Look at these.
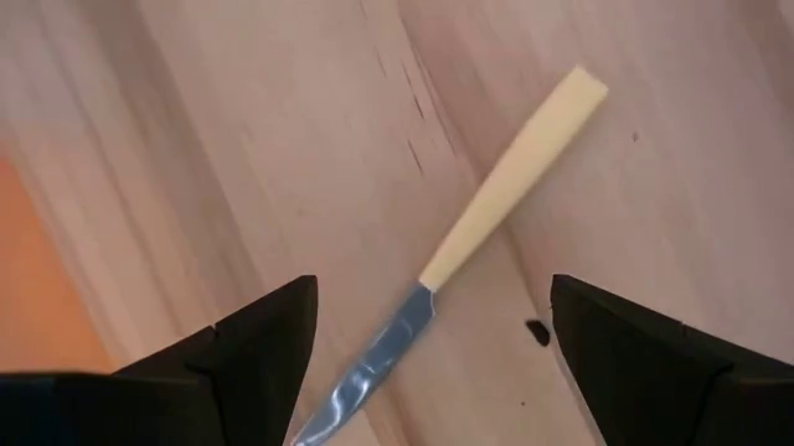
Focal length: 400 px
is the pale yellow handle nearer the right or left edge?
right
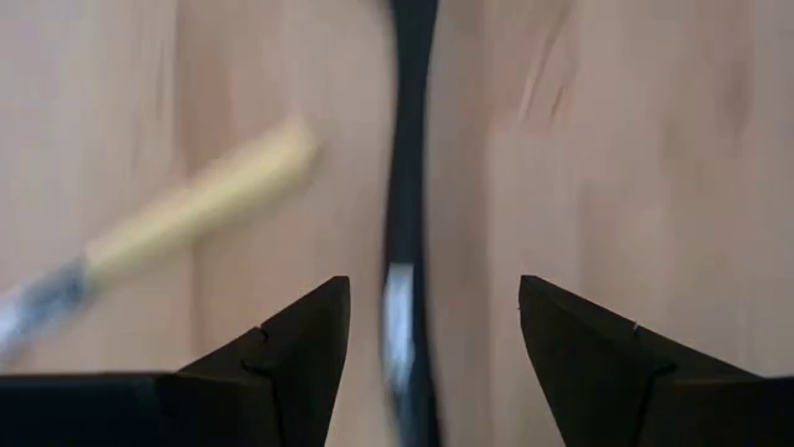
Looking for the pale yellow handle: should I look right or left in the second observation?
left
